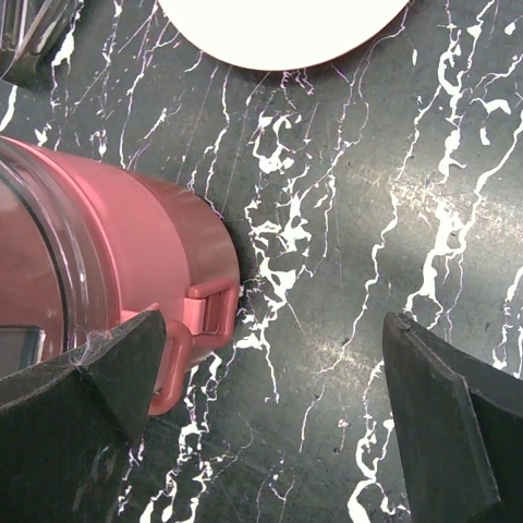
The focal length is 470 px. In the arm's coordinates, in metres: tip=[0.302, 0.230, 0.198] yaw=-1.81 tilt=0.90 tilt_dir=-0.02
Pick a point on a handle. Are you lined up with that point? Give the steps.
Handle: pixel (179, 340)
Spot straight below the gripper: (348, 290)
Gap right in the picture: about -0.047 m
Gap up in the picture: about -0.011 m
Picture right, in the arm's axes = (cos(yaw), sin(yaw)) = (cos(-1.81), sin(-1.81)) = (-0.237, -0.972)
Picture up, in the arm's axes = (-sin(yaw), cos(yaw)) = (0.972, -0.237)
Move = gap right * picture right + gap up * picture up = -0.047 * (-0.237, -0.972) + (-0.011) * (0.972, -0.237) = (0.000, 0.048) m
New position = tip + move = (0.302, 0.230) + (0.000, 0.048) = (0.302, 0.278) m
Length of the move = sqrt(0.000^2 + 0.048^2) = 0.048 m
Lined up (within 0.02 m)? 0.048 >= 0.02, so no
